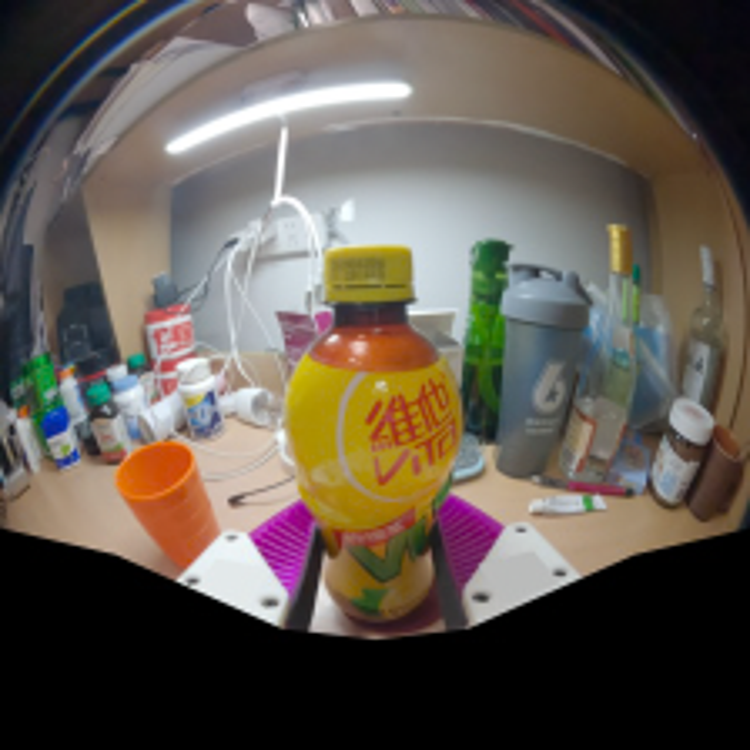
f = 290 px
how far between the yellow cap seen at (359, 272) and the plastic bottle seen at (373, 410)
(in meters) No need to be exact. About 0.04 m apart.
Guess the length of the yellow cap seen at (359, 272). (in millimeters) It measures roughly 24 mm.
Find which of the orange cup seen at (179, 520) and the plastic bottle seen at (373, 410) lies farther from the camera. That's the orange cup.
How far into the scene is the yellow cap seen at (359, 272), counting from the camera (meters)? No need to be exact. Somewhere near 0.08 m.
